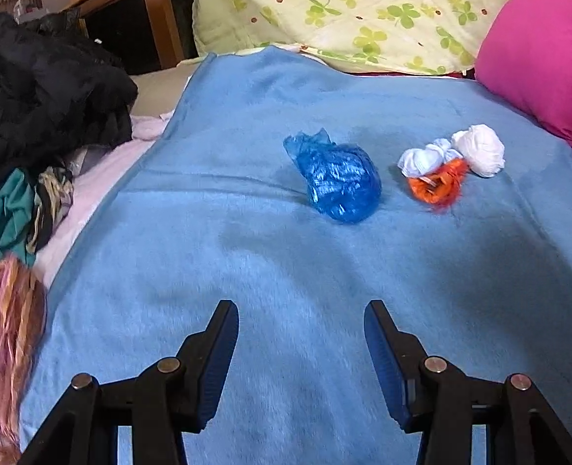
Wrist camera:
Q: Which one is closer to the lens, the surface at (x=503, y=67) or the orange wrapper at pixel (x=439, y=184), in this image?
A: orange wrapper at pixel (x=439, y=184)
Q: Straight-line distance, the orange wrapper at pixel (x=439, y=184) to the crumpled blue plastic bag at pixel (x=339, y=183) in metres? Just the number.
A: 0.103
Q: Is the crumpled blue plastic bag at pixel (x=339, y=183) further away from the camera than the surface at (x=402, y=11)? Reply YES or NO.
A: NO
Q: So how far away from us is the blue blanket at pixel (x=250, y=236) in this picture in metres? Just the number.
A: 0.272
Q: How far does the camera sit from the surface at (x=288, y=430) in metres? Just the number.
A: 0.153
Q: what is distance between the surface at (x=518, y=197) and the blue blanket at pixel (x=250, y=236)
Use metres. Just the number.
A: 0.284
Q: The surface at (x=406, y=84) to the surface at (x=503, y=67), how far in metres? Just the number.
A: 0.226
